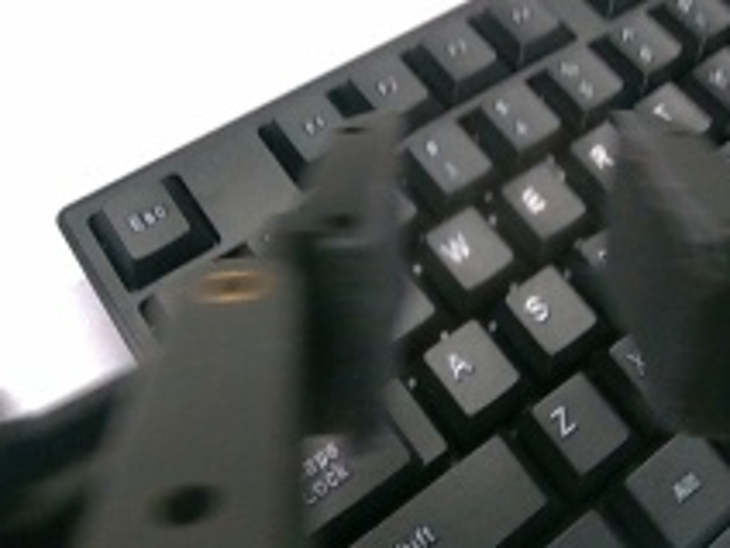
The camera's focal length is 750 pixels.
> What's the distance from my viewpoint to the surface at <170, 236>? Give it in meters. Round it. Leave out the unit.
0.15
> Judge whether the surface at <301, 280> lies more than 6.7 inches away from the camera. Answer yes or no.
no
